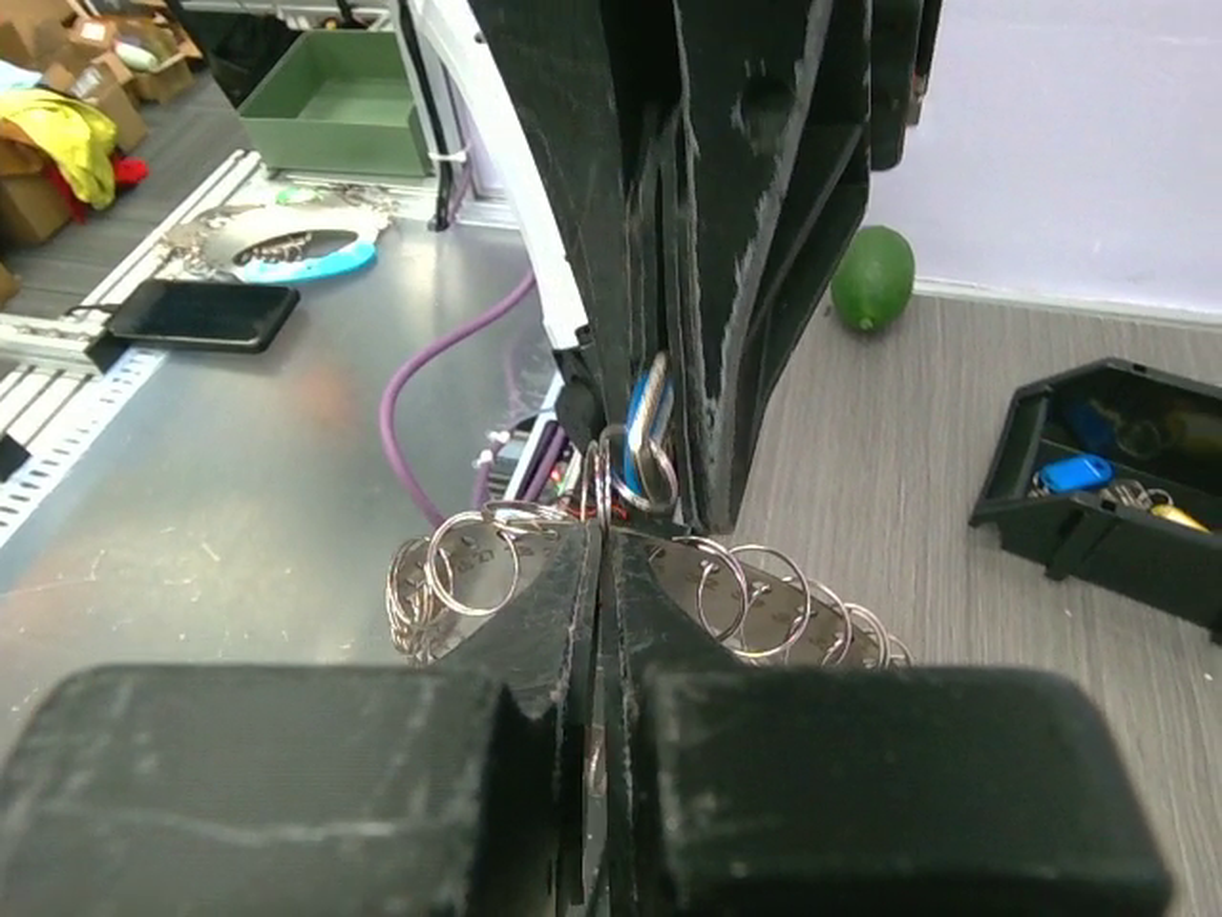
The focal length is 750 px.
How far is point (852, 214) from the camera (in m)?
0.15
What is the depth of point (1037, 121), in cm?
55.4
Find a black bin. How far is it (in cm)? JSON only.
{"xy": [1152, 421], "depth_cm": 46.0}
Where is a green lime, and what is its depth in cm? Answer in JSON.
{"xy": [875, 276], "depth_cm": 54.8}
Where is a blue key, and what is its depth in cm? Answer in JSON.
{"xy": [1083, 472], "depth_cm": 48.2}
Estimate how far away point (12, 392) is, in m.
0.62
